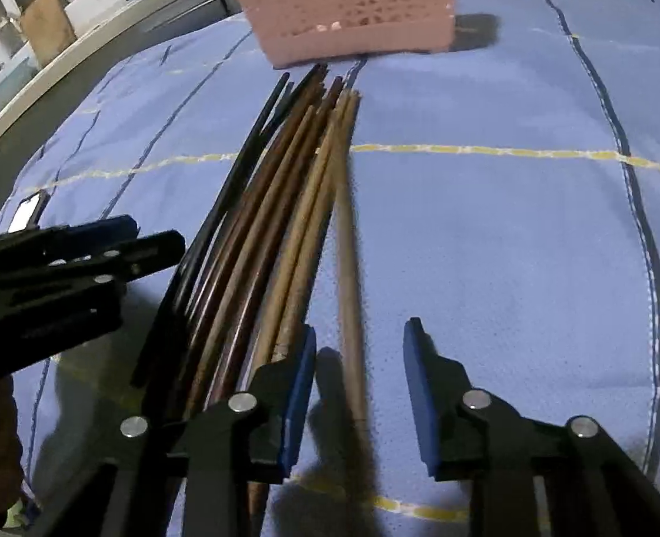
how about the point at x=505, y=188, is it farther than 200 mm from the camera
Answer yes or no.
No.
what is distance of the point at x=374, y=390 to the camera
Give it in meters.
Looks like 0.121 m.
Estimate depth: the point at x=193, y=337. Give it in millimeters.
The camera is 150 mm from the point at x=193, y=337.
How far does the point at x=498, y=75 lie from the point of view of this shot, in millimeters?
Roughly 181 mm from the viewpoint.
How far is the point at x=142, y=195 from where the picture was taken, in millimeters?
Somewhere near 228 mm.
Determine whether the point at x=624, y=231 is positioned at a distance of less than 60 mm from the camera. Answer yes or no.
No.
